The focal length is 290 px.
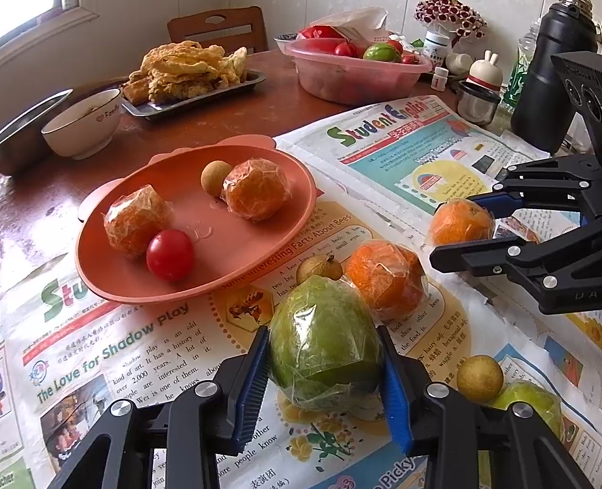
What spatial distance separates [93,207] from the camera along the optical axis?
0.169m

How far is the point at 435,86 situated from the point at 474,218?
0.450 metres

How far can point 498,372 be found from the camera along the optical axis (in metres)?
0.101

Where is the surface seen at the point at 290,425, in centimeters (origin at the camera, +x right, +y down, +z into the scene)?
(-0.6, 7.7, 10.8)

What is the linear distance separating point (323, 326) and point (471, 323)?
0.104 m

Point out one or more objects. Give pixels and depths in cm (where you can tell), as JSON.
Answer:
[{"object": "green fruit", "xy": [324, 342], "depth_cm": 8.8}, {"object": "orange-pink plate", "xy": [273, 242]}]

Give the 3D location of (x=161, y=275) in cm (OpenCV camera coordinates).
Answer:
(-7.5, 1.5, 14.4)

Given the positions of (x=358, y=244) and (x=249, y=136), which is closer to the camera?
(x=358, y=244)

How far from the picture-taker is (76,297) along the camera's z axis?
144 millimetres

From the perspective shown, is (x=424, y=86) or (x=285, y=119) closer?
(x=285, y=119)

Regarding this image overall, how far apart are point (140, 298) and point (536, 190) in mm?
234

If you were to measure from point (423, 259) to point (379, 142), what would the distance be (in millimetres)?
152

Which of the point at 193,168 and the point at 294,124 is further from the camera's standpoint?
the point at 294,124

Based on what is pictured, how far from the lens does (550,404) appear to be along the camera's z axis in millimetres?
72

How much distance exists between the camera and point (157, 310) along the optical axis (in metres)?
0.144

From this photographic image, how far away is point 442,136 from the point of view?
0.306 m

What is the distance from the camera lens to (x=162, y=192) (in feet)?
0.666

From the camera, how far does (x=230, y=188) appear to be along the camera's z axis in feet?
0.552
